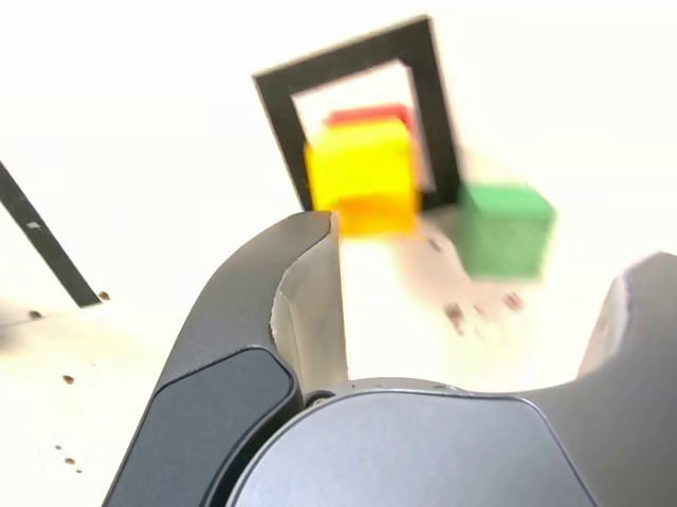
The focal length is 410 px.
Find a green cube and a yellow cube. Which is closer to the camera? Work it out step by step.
Green cube: at (506, 219), depth ≈ 21.2 cm
Yellow cube: at (358, 163), depth ≈ 15.7 cm
Depths: 15.7 < 21.2
Closer to the camera: yellow cube
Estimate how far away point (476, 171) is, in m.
0.238
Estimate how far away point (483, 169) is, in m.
0.237
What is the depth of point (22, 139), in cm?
24.8
